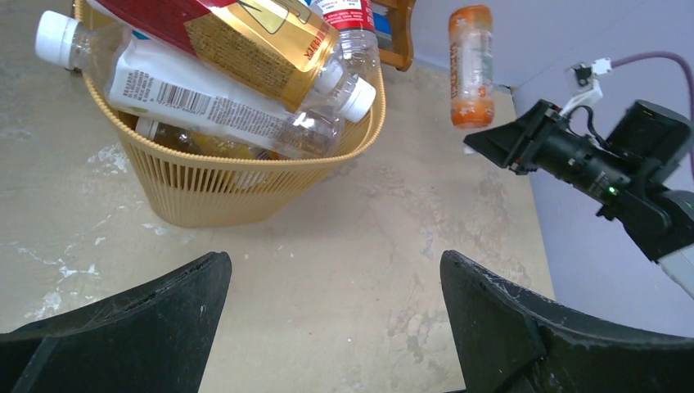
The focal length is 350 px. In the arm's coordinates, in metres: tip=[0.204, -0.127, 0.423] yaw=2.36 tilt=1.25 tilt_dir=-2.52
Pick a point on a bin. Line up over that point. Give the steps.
Bin: pixel (208, 191)
Where the gripper would land: (217, 313)
Offset right in the image: about -0.044 m
Offset up in the image: about 0.100 m
Image right, in the arm's axes = (cos(yaw), sin(yaw)) = (cos(2.36), sin(2.36)) = (-0.710, 0.704)
Image up, in the arm's axes = (-sin(yaw), cos(yaw)) = (-0.704, -0.710)
Move = offset right * image right + offset up * image up = -0.044 * (-0.710, 0.704) + 0.100 * (-0.704, -0.710) = (-0.039, -0.102) m
Goal = tip + move = (0.204, -0.127) + (-0.039, -0.102) = (0.165, -0.229) m
Distance to move = sqrt((-0.039)^2 + (-0.102)^2) = 0.109 m
Lined up to begin with (within 0.02 m)? 0.109 >= 0.02, so no
